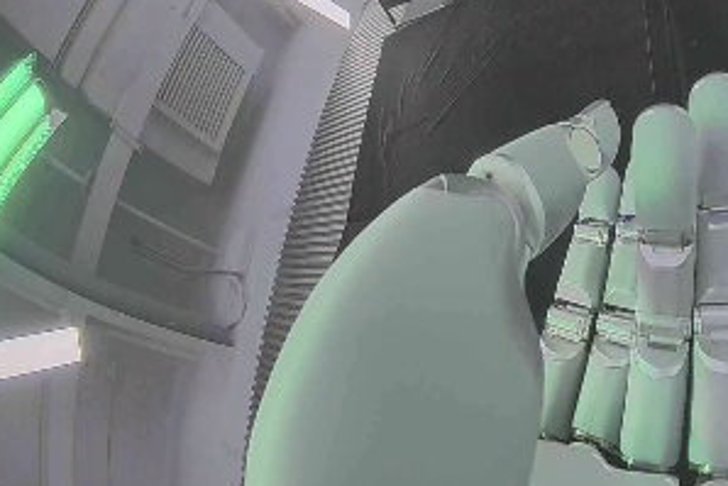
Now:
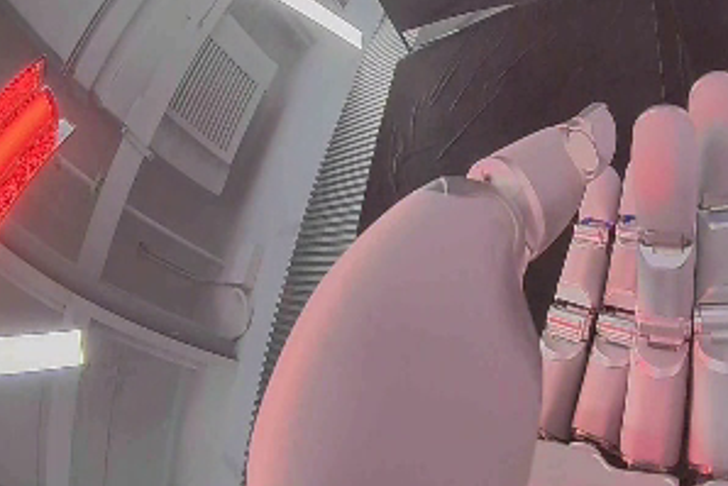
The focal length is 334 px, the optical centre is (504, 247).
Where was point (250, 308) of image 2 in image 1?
[245, 294]
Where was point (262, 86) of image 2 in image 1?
[249, 72]
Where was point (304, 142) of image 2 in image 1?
[293, 125]
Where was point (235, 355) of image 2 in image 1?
[232, 342]
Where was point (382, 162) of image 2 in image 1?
[371, 141]
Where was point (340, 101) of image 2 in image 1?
[328, 82]
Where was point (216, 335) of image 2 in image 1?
[212, 324]
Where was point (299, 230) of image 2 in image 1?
[290, 214]
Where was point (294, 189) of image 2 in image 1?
[285, 172]
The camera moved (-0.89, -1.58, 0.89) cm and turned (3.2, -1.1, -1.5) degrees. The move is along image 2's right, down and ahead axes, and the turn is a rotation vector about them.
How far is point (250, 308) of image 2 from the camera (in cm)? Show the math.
In image 1: (245, 294)
Lens distortion: too large to triangulate
Depth by eye: about 165.5 cm
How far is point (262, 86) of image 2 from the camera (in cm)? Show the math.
In image 1: (249, 72)
Lens distortion: too large to triangulate
Depth by eye: about 202.0 cm
